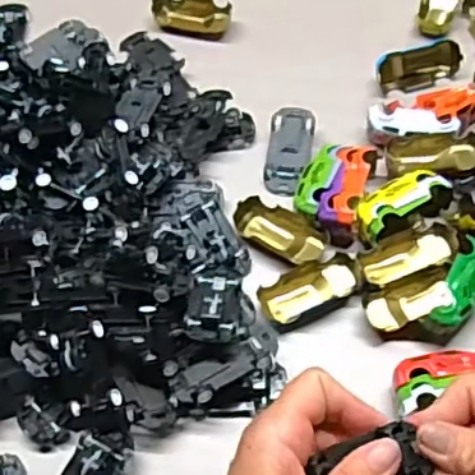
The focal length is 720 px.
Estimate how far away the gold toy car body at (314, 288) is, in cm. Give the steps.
Opposite edges: (262, 312), (355, 268)
True size ≈ 6.4 cm
Size in the image = √((355 − 262)² + (312 − 268)²) = 103 px
Depth = focal length × true size ÷ size in the image = 720 × 6.4 ÷ 103 = 44.7 cm
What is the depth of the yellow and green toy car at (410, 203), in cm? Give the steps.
Opposite edges: (355, 223), (451, 183)
True size ≈ 6.8 cm
Size in the image = √((451 − 355)² + (223 − 183)²) = 104 px
Depth = focal length × true size ÷ size in the image = 720 × 6.8 ÷ 104 = 47.1 cm
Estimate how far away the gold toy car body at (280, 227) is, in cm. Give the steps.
Opposite edges: (234, 210), (325, 254)
True size ≈ 6.6 cm
Size in the image = √((325 − 234)² + (254 − 210)²) = 101 px
Depth = focal length × true size ÷ size in the image = 720 × 6.6 ÷ 101 = 47.0 cm
